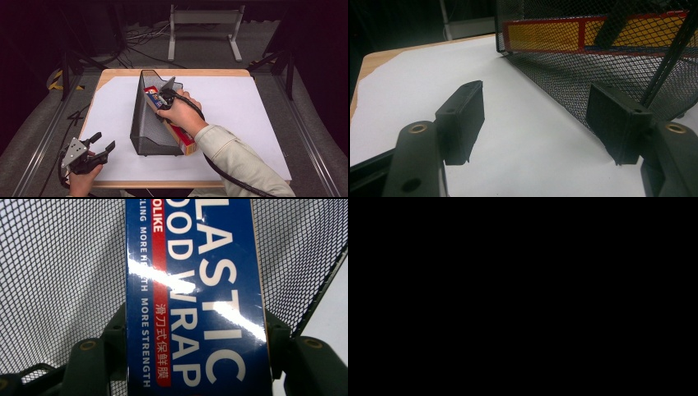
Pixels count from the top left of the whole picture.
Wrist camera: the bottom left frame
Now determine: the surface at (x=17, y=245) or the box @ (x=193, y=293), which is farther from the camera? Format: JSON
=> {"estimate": "surface at (x=17, y=245)"}
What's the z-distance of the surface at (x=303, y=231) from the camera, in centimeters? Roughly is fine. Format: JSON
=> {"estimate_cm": 16}
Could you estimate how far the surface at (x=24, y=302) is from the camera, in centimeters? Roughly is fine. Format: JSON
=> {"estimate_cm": 19}
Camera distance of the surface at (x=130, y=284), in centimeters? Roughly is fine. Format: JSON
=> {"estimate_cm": 6}
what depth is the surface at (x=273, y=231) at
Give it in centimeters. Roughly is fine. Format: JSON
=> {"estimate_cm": 16}
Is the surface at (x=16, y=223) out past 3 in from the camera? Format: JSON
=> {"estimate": true}
